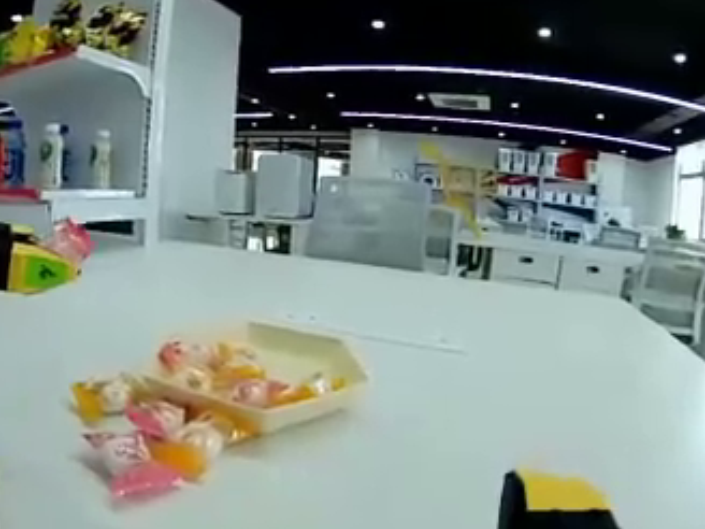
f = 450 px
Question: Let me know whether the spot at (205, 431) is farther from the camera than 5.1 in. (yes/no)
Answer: yes

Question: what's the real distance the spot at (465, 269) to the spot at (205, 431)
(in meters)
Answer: about 2.416 m

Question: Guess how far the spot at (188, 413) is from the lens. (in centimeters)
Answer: about 32.4 cm

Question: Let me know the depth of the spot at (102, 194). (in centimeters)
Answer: about 102.6 cm

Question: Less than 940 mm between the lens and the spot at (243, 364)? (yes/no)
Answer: yes

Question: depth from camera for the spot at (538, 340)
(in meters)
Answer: about 0.674 m

